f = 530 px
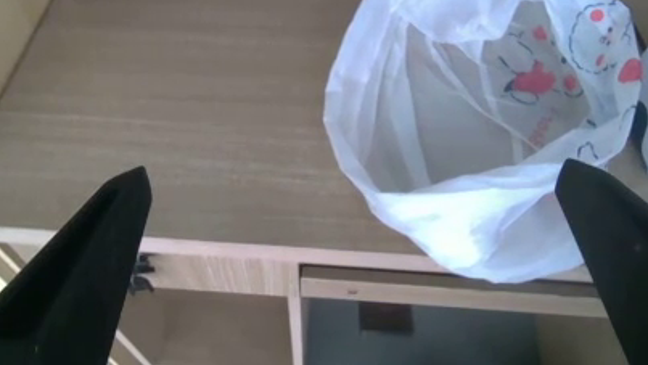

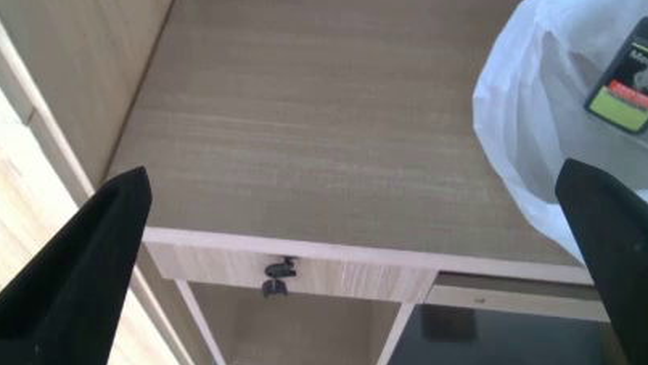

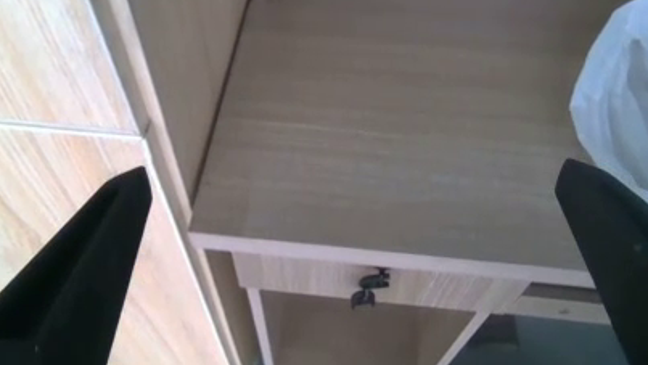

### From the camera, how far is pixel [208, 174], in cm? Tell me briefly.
Roughly 47.2 cm from the viewpoint.

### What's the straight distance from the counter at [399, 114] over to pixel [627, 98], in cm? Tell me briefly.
roughly 22.8 cm

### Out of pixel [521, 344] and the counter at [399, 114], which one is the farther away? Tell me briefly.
Pixel [521, 344] is further.

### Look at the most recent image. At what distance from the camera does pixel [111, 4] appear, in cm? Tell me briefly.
Close to 28.7 cm.

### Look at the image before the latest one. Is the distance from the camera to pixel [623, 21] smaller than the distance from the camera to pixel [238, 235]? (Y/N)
N

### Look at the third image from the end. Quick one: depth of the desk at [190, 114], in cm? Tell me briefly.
51.6 cm from the camera.

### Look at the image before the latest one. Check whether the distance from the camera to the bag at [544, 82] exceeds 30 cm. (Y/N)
Y

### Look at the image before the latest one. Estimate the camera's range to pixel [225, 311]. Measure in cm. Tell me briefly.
88.3 cm from the camera.

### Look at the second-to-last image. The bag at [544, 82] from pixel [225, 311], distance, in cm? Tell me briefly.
approx 60.0 cm

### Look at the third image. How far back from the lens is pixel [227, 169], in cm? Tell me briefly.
It's about 47.6 cm away.

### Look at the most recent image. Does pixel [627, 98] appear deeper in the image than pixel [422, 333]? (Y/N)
N

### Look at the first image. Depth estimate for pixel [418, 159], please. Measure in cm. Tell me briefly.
Roughly 49.0 cm.

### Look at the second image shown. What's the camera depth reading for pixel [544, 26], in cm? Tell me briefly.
Pixel [544, 26] sits about 54.5 cm away.

